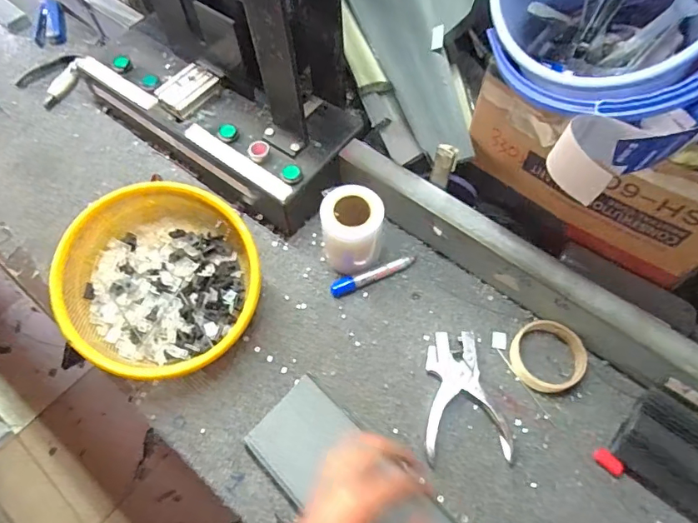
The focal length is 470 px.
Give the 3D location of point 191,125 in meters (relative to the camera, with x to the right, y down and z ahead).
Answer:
(-0.228, -0.197, 0.684)

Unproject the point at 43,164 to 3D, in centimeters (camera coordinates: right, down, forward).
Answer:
(-48.7, -15.5, 75.6)

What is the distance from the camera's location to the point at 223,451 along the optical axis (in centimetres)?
55.4

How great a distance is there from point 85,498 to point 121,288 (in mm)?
1133

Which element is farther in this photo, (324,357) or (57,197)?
(57,197)

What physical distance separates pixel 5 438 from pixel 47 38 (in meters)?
1.201

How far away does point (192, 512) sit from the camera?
1.281 meters

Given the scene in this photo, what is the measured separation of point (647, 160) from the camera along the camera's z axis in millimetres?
423

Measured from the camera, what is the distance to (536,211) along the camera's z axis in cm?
62.1

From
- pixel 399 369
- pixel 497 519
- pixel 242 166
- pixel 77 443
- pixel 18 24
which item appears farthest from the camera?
pixel 77 443

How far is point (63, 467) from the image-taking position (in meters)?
1.402

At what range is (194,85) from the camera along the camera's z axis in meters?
0.695

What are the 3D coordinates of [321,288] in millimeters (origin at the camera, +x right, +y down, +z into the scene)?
(-38, 37, 652)

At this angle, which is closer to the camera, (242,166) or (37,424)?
(242,166)

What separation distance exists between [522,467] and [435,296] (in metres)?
0.228

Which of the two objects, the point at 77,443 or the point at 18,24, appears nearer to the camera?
the point at 18,24

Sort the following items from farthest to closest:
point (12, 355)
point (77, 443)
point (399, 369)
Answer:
point (12, 355) → point (77, 443) → point (399, 369)

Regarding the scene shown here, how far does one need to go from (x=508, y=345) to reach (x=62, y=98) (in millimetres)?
824

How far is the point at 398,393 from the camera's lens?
585 millimetres

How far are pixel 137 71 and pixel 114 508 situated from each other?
118.3cm

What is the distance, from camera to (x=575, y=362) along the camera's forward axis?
0.588 metres

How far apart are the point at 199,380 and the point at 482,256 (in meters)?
0.392

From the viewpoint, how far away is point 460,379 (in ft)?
1.887
